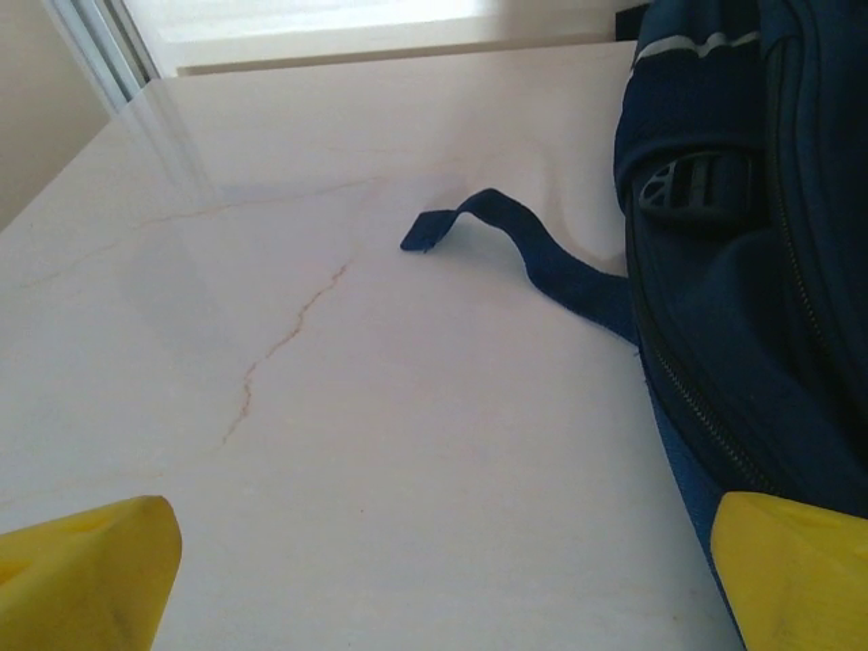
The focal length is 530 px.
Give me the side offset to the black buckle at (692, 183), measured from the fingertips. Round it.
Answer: right by 0.09 m
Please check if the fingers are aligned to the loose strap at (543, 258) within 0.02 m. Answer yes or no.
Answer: no
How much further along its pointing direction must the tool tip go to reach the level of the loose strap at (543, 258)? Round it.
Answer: 0.14 m
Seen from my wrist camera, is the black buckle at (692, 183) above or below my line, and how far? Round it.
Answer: up by 0.03 m
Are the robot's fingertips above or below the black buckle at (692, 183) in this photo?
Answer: below
